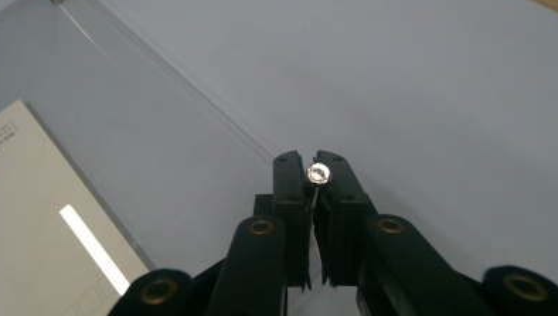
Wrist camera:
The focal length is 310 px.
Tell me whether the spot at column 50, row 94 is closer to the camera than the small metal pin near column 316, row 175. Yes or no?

No.

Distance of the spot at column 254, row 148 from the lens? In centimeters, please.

About 14.8 centimeters.

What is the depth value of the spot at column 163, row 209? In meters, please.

About 0.139 meters.

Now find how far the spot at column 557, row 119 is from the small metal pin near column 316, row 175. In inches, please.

About 5.2 inches.

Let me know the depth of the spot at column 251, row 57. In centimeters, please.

About 16.8 centimeters.

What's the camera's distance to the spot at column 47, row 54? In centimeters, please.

About 17.9 centimeters.

